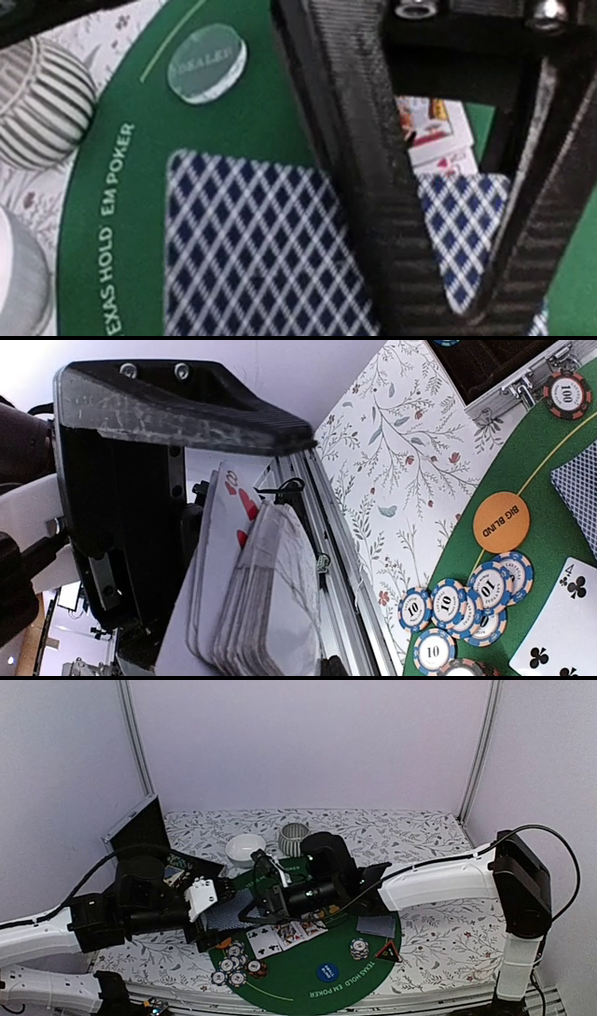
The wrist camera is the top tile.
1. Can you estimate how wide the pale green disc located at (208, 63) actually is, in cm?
6.1 centimetres.
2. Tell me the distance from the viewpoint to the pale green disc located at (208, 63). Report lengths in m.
0.416 metres.
